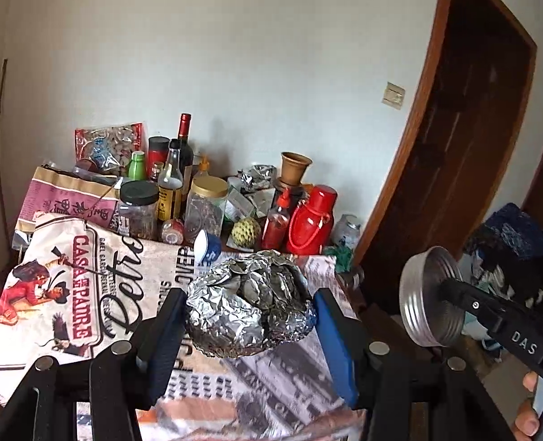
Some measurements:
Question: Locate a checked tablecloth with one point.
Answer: I can't tell, because I don't see any checked tablecloth.

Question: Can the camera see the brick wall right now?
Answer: no

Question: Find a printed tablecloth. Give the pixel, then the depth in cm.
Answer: column 79, row 295, 42.5 centimeters

